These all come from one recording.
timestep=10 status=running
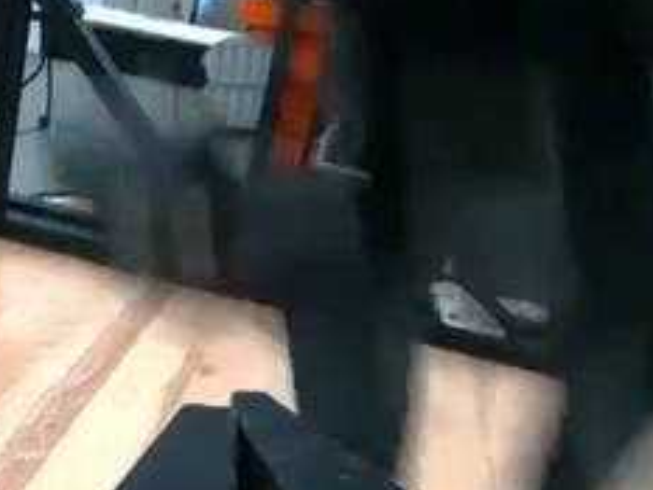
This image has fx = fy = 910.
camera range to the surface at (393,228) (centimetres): 17
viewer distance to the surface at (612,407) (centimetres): 15
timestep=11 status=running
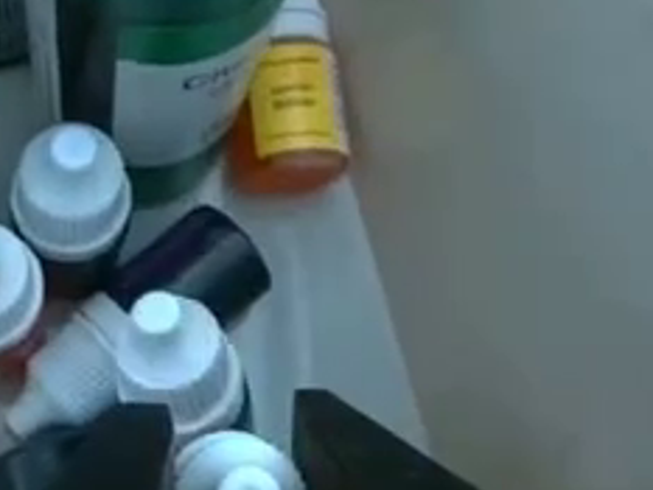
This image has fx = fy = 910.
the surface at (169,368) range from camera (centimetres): 10
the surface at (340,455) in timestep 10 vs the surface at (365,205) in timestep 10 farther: surface at (365,205) in timestep 10
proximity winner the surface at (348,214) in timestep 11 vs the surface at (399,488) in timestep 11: surface at (399,488) in timestep 11
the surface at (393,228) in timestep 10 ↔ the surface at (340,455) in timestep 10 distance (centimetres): 8
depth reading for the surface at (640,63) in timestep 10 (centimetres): 15
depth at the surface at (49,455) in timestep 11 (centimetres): 12
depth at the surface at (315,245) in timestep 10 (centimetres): 16
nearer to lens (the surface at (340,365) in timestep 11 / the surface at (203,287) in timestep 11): surface at (203,287) in timestep 11
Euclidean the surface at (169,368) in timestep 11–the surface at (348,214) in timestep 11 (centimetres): 8
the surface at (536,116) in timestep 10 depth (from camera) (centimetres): 16
